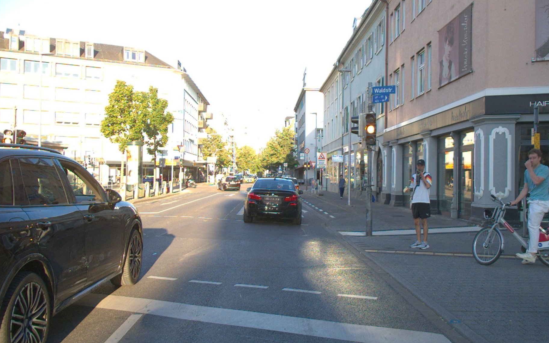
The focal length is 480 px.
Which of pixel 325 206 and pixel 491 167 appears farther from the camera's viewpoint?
pixel 325 206

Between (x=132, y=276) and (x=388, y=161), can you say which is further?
(x=388, y=161)

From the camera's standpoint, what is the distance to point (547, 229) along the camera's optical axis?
8074mm

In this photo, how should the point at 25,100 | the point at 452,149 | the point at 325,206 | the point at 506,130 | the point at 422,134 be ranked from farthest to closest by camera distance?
1. the point at 25,100
2. the point at 325,206
3. the point at 422,134
4. the point at 452,149
5. the point at 506,130

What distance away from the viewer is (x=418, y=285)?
6.64 metres

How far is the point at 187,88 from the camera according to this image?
80.0 meters

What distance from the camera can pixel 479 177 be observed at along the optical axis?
1472cm

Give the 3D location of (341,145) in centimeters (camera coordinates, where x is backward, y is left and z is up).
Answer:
(-4305, -593, 221)

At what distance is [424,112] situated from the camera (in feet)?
66.7

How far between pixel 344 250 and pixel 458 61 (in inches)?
385

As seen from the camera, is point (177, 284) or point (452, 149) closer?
point (177, 284)

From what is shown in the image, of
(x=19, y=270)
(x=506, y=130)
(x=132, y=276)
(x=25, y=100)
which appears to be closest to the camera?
(x=19, y=270)

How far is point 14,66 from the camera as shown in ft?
222

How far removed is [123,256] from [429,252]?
6.14 m

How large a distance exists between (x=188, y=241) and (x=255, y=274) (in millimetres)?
3861

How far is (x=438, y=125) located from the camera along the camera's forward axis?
18489mm

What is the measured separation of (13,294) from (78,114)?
6921 cm

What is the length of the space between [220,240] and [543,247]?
6.58m

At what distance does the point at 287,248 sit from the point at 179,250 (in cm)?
223

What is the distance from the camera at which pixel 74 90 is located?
220 ft

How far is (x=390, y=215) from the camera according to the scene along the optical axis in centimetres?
1899

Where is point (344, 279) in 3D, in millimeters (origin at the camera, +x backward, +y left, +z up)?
(-6970, -1004, -1491)

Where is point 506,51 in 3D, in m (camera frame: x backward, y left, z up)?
(-14.28, -6.91, 3.40)
